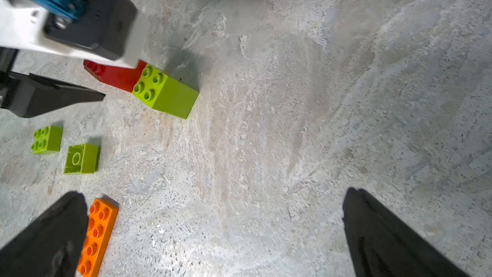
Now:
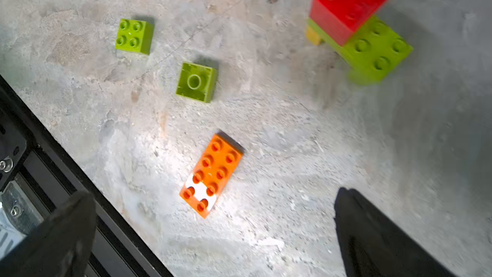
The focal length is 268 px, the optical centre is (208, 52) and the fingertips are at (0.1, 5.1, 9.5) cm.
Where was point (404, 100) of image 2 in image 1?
[215, 116]
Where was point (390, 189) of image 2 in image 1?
[216, 197]
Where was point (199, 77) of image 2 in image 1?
[79, 153]
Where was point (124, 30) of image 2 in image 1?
[37, 137]
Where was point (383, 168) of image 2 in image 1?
[209, 180]
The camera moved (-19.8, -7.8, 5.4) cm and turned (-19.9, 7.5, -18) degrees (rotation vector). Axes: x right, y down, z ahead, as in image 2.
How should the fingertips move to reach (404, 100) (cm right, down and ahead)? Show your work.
Match in image 1: (215, 116)
Lens distortion: small
Without the rotation = (215, 116) rotated by (19.9, -7.5, 18) degrees = (175, 17)
Shift in x = 175 − 404 = -229 px
Pixels from centre = 175 − 208 = -33 px
Depth = (focal length × move right − pixels from centre × move ahead) / shift = (268 × (-19.8) − (-33) × 5.4) / (-229) = (-5306.4 − (-178.2)) / (-229) = -5128.2 / (-229) = 22.4 cm
Right of the camera ≈ 16.4 cm
Down from the camera ≈ 3.8 cm
Offset = (right, down, depth) − fingertips = (16.4, 3.8, 22.4) − (0.1, 5.1, 9.5) = (16.3, -1.3, 12.9) cm
Would closing now pinch that exact spot? no
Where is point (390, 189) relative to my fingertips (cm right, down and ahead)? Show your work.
Match in image 1: (216, 197)
Lens distortion: small
Without the rotation = (216, 197) rotated by (19.9, -7.5, 18) degrees = (155, 85)
Shift in x = 155 − 390 = -235 px
Pixels from centre = 155 − 208 = -53 px
Depth = (focal length × move right − pixels from centre × move ahead) / shift = (268 × (-19.8) − (-53) × 5.4) / (-235) = (-5306.4 − (-286.2)) / (-235) = -5020.2 / (-235) = 21.4 cm
Right of the camera ≈ 14.5 cm
Down from the camera ≈ 10.3 cm
Offset = (right, down, depth) − fingertips = (14.5, 10.3, 21.4) − (0.1, 5.1, 9.5) = (14.4, 5.2, 11.9) cm
Would closing now pinch that exact spot? no
